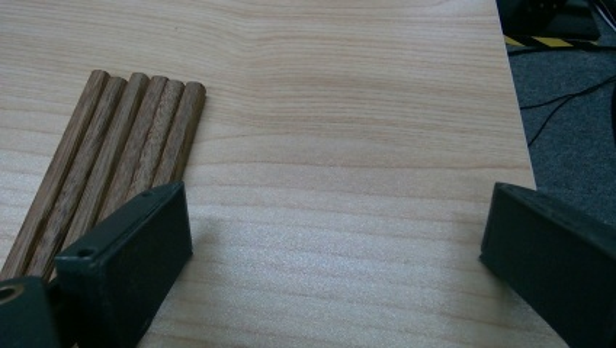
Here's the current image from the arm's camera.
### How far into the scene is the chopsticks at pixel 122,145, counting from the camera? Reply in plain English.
Along the camera's viewing axis, the chopsticks at pixel 122,145 is 11.1 cm out.

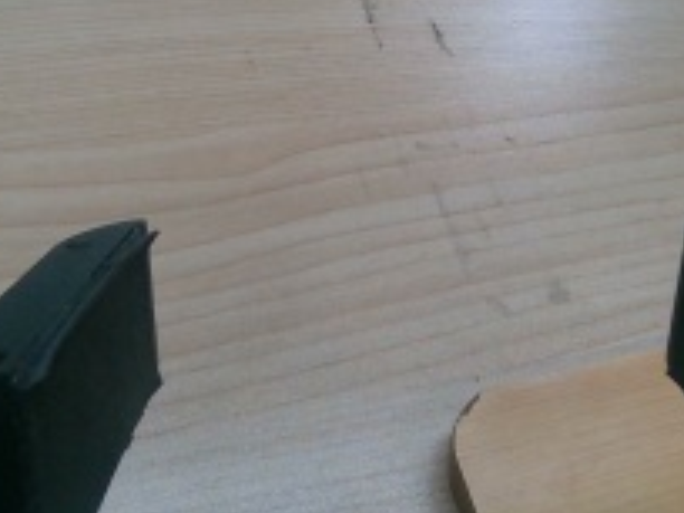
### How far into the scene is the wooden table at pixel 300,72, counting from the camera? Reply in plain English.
Along the camera's viewing axis, the wooden table at pixel 300,72 is 22.2 cm out.

